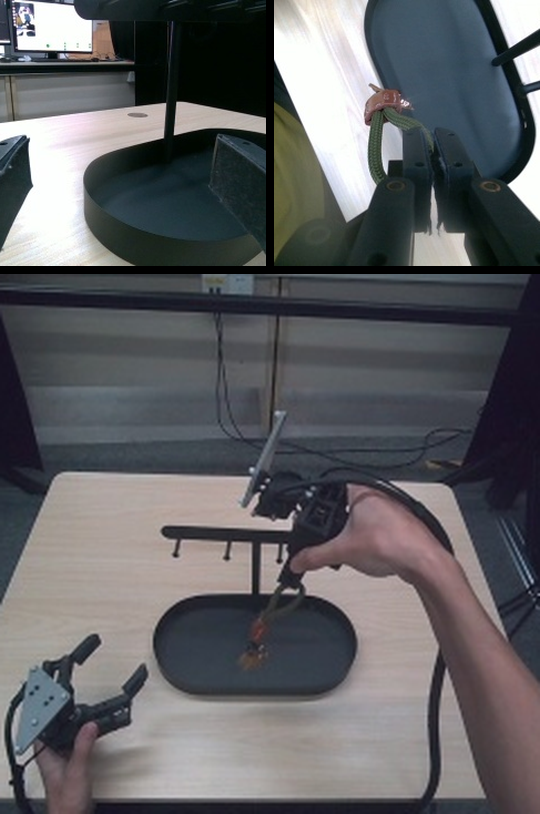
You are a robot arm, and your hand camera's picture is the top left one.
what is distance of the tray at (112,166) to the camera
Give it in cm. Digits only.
27.1
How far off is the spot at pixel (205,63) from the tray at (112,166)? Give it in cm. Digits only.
105.7
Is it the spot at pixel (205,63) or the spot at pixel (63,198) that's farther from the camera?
spot at pixel (205,63)
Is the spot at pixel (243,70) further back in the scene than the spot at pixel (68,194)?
Yes.
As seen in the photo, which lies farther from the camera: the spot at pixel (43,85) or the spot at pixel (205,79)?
spot at pixel (43,85)
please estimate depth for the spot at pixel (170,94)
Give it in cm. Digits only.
29.7
